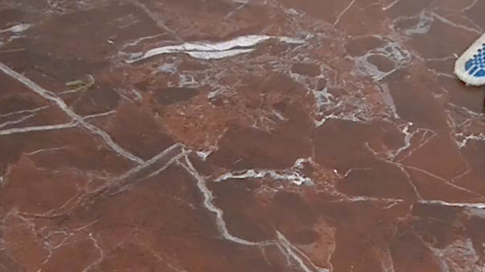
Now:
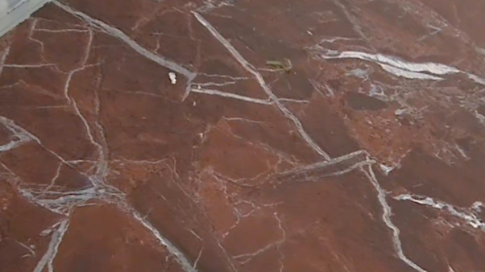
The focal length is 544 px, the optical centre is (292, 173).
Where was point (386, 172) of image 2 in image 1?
[203, 158]
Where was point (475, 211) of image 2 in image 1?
[298, 168]
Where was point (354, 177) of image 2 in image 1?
[170, 173]
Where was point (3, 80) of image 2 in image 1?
out of view
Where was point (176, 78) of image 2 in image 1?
out of view
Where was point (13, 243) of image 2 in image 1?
out of view
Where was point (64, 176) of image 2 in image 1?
out of view
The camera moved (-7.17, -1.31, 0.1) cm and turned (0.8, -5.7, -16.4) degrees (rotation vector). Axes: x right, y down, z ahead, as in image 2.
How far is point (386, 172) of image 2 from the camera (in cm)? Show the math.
Match in image 1: (203, 158)
Lens distortion: small
Corrected for the turn = (203, 158) rotated by (-0.8, 5.7, 16.4) degrees = (264, 149)
Disparity in x = 264 - 386 = -122 px
Pixels from centre = 264 - 292 = -28 px
Depth = (focal length * move right - pixels from centre * move ahead) / disparity = (544 * (-7.17) - (-28) * 0.1) / (-122) = (-3900.48 - (-2.8)) / (-122) = -3897.68 / (-122) = 31.9 cm
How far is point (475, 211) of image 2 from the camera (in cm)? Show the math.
Match in image 1: (298, 168)
Lens distortion: small
Corrected for the turn = (298, 168) rotated by (-0.8, 5.7, 16.4) degrees = (352, 185)
Disparity in x = 352 - 475 = -123 px
Pixels from centre = 352 - 292 = 60 px
Depth = (focal length * move right - pixels from centre * move ahead) / disparity = (544 * (-7.17) - 60 * 0.1) / (-123) = (-3900.48 - 6) / (-123) = -3906.48 / (-123) = 31.8 cm
